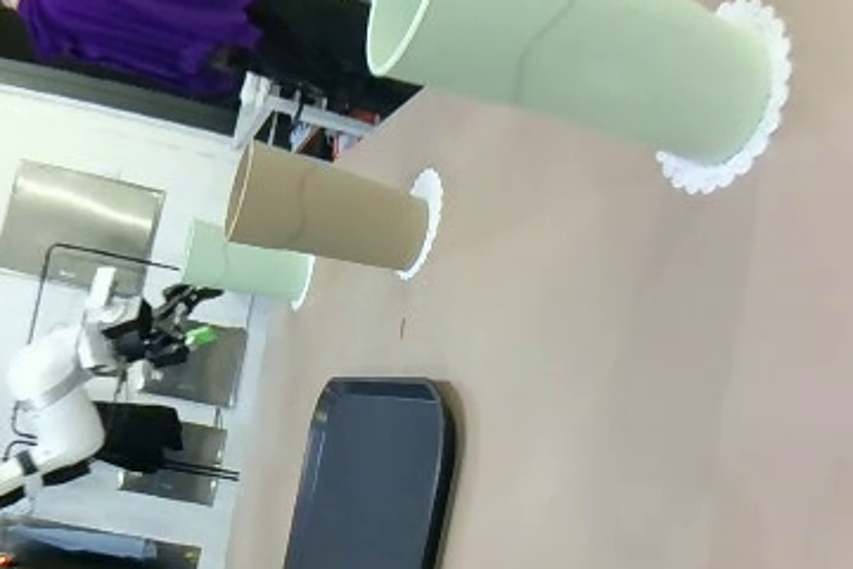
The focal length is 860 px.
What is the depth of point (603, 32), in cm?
28.9
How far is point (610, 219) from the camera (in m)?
0.431
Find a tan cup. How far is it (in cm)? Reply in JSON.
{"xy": [292, 202], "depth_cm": 65.1}
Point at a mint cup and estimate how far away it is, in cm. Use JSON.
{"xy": [498, 8], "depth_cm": 27.7}
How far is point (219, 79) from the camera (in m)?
2.618
